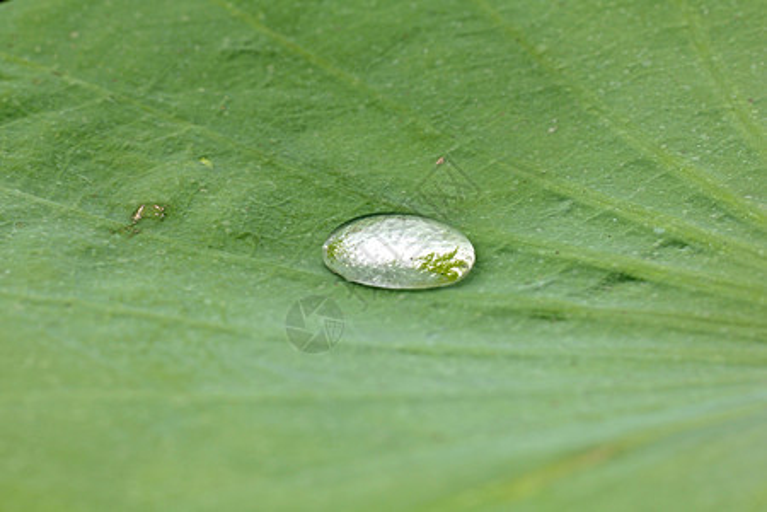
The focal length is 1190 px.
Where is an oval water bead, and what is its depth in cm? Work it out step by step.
Pixel: (399, 251)
Edges: (322, 248), (472, 256)
Apparent span = √((472 − 322)² + (256 − 248)²) = 150 px
Real span ≈ 1.9 cm
Depth = focal length × real span / apparent span = 1190 × 1.9 / 150 = 15.1 cm
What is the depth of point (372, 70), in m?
0.162
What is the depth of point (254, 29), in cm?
16.3
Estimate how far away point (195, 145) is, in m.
0.159
